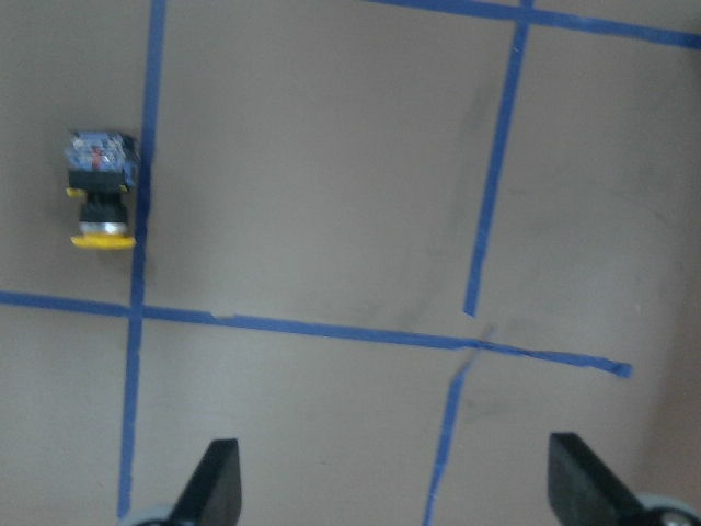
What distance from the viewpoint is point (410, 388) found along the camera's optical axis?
1.269 ft

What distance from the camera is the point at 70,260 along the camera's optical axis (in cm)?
35.9

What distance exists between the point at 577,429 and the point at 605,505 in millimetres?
321

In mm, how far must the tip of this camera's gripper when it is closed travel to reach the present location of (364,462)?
255

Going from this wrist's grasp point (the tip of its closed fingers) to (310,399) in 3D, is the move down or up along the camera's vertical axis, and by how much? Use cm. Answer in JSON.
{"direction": "down", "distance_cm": 4.4}

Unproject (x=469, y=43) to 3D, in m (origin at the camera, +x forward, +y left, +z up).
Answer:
(0.343, -0.079, 0.150)

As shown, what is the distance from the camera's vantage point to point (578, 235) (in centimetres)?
37.0

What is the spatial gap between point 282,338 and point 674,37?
0.346m

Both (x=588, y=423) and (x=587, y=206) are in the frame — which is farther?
(x=588, y=423)

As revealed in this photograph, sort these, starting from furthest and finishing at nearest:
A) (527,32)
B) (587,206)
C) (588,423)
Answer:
(588,423)
(587,206)
(527,32)

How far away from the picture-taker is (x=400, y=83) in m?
0.346

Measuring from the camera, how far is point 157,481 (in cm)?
39.2

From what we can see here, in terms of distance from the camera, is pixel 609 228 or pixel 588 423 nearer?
pixel 609 228

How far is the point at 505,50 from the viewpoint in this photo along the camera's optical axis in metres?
0.345

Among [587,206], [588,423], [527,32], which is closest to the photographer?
[527,32]

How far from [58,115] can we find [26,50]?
0.044 m

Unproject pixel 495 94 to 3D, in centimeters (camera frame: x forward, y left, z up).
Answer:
(34.9, -9.9, 11.7)

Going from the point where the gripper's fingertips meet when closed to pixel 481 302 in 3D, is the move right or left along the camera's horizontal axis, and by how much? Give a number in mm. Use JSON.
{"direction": "right", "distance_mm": 84}

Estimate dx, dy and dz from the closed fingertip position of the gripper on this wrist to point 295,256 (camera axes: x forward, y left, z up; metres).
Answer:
(0.204, 0.053, 0.063)

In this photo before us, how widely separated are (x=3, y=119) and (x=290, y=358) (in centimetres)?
25.5

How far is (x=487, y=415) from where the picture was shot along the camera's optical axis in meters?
0.394

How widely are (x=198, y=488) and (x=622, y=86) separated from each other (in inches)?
14.51

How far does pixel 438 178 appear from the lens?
1.176 ft

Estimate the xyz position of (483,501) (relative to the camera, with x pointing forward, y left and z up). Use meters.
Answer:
(0.407, -0.106, -0.190)

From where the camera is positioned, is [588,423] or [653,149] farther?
[588,423]

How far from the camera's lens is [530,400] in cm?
39.3

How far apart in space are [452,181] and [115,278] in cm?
25.0
